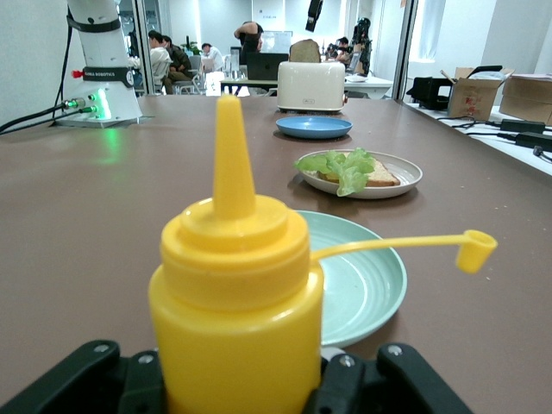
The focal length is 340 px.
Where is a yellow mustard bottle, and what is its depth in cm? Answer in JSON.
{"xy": [236, 286], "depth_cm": 7.2}
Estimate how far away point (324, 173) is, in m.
0.481
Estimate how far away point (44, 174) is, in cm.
55.8
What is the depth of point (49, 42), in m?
1.068
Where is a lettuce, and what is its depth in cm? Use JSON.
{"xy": [351, 168], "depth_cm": 46.7}
